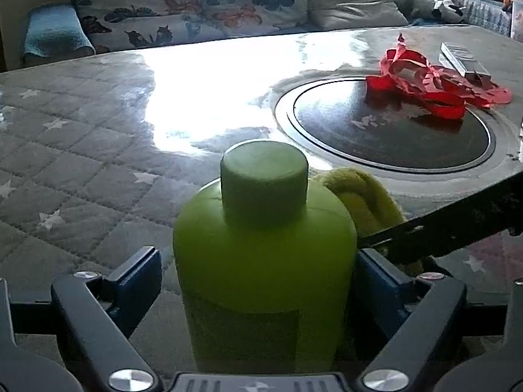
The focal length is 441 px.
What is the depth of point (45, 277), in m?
0.237
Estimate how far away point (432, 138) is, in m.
0.424
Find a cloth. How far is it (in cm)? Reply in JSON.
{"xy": [361, 194], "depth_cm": 21.6}
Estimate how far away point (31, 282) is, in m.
0.231
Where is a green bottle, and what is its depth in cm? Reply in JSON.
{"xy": [264, 253], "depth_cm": 11.5}
